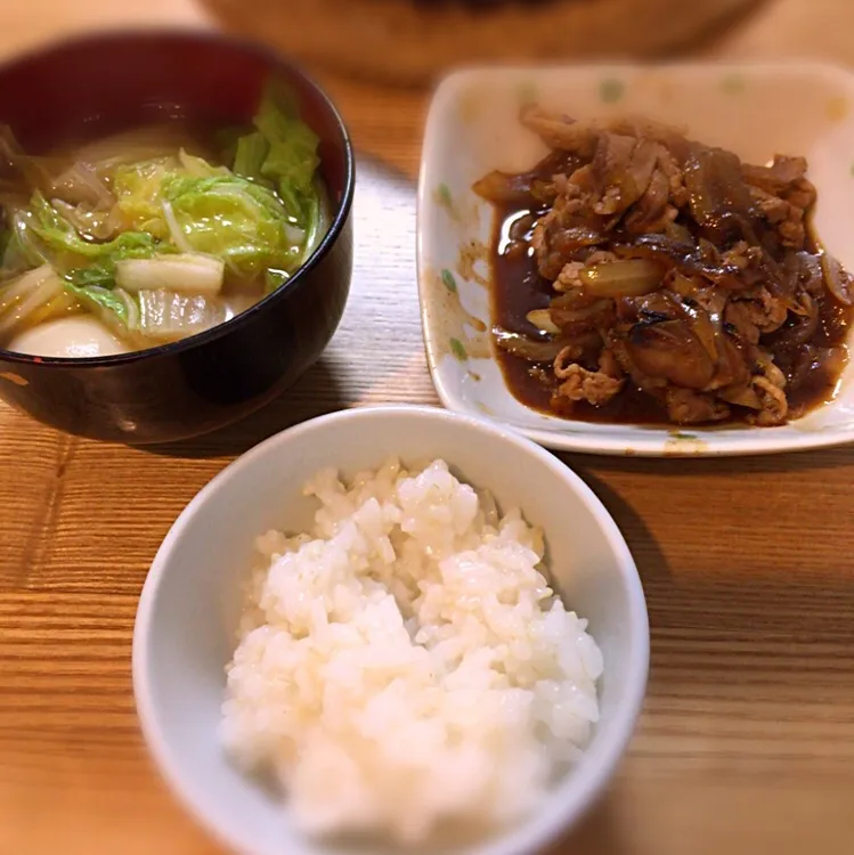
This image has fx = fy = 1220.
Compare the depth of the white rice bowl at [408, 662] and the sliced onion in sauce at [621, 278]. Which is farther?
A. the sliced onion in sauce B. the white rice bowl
A.
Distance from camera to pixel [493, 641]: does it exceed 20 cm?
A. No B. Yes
B.
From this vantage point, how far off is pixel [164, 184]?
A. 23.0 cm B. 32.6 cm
B.
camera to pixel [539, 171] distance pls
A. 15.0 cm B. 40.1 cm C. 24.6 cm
B.
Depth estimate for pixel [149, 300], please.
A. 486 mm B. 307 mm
B.
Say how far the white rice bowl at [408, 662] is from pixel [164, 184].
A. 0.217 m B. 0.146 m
B.
